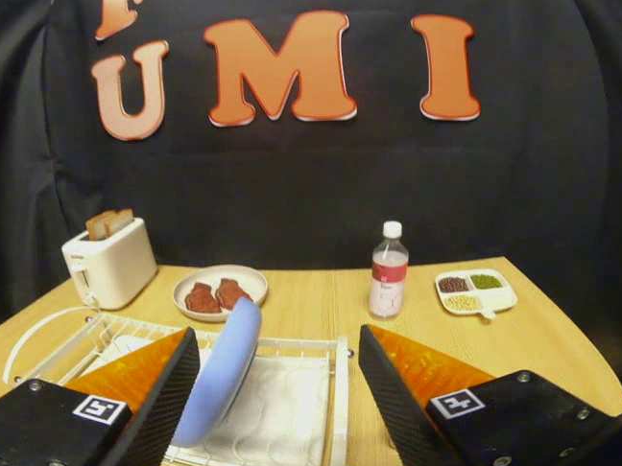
spatial distance the white dish rack at pixel x=323, y=420 to the little tray at pixel x=475, y=293	15.1 in.
real distance the bottle at pixel x=389, y=273 to the toaster at pixel x=107, y=264	19.4 in.
the white dish rack at pixel x=323, y=420 observed depth	12.3 in.
the little tray at pixel x=475, y=293 z-depth	20.9 in.
depth of point x=115, y=285	20.1 in.
depth to the toaster at pixel x=107, y=264	19.4 in.
point x=339, y=104 z distance from camera	25.5 in.
point x=82, y=273 camera depth	18.3 in.
